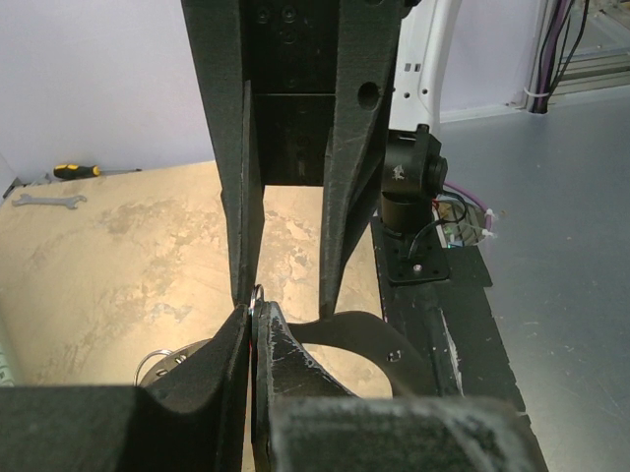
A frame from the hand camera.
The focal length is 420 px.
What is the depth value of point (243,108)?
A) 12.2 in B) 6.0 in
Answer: B
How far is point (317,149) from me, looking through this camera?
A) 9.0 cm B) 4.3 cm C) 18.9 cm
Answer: C
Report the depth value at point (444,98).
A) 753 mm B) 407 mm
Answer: A
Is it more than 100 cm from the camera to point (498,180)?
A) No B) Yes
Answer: A
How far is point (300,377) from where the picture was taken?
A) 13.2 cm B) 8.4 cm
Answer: B
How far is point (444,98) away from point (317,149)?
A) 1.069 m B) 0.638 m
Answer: B
